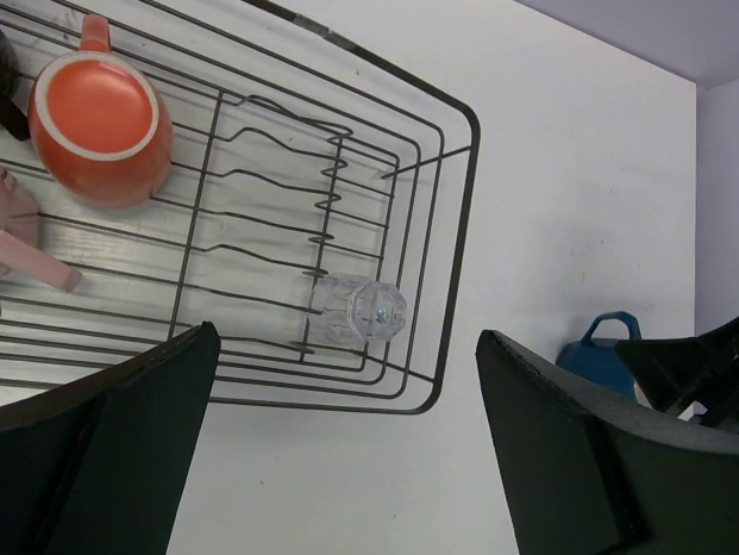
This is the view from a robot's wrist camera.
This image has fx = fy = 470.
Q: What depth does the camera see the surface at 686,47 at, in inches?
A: 26.1
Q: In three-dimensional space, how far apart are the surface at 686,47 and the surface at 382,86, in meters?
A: 0.494
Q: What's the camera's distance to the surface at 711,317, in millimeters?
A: 750
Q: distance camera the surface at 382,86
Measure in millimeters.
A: 472
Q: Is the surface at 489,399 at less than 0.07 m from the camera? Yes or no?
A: no
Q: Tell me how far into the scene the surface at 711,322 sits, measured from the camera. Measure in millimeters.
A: 749
